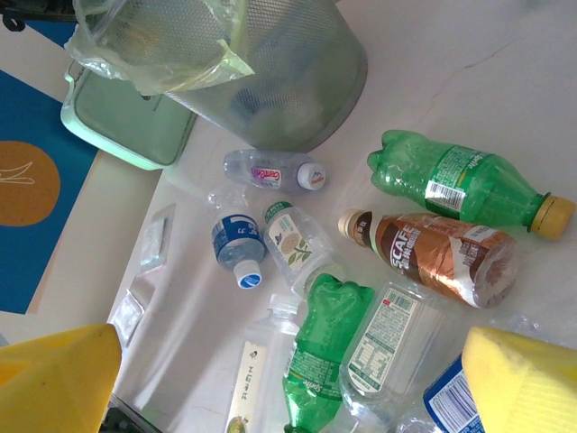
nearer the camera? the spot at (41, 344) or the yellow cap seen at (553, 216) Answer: the spot at (41, 344)
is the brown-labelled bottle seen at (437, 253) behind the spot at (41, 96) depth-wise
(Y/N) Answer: N
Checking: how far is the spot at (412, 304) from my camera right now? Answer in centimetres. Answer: 25.9cm
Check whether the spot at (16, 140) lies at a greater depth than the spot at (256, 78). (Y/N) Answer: Y
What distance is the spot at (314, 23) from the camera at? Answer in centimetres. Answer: 37.8cm
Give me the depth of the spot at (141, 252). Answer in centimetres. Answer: 72.0cm
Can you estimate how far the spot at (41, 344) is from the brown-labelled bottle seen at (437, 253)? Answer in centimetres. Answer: 24.3cm
